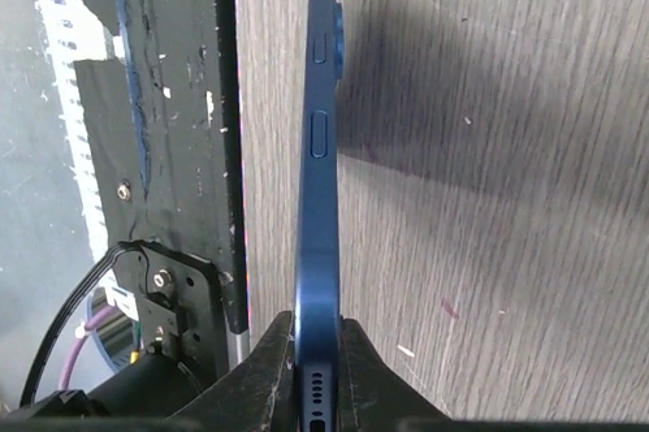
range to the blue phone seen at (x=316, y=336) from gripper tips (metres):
0.051
